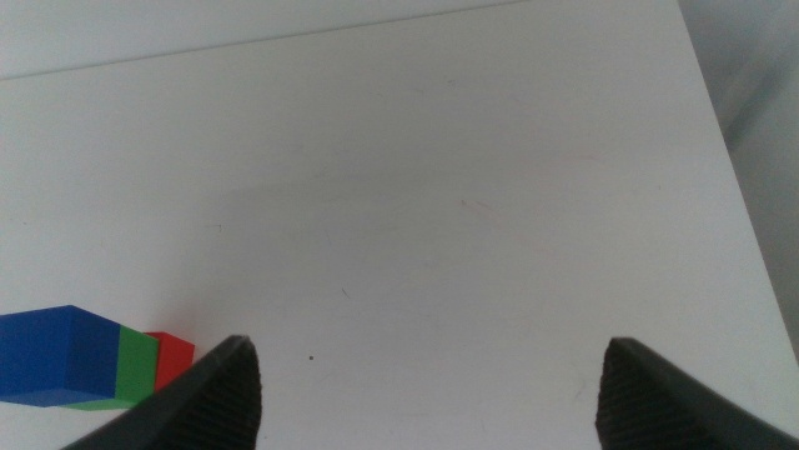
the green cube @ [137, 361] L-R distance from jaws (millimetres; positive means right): -194
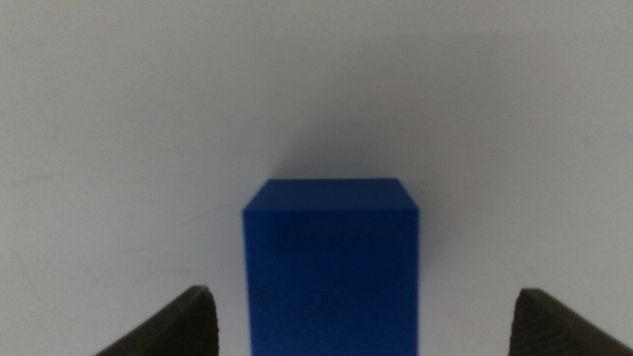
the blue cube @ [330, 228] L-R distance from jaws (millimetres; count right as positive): -9
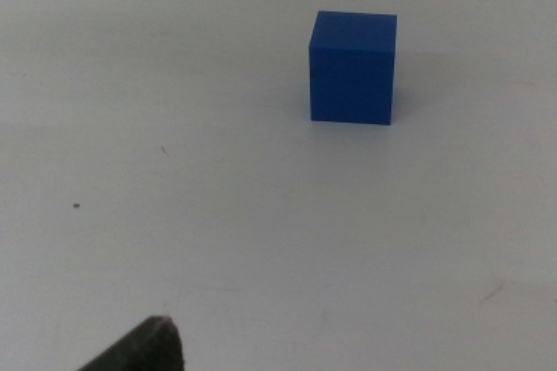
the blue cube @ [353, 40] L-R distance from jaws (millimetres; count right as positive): -5
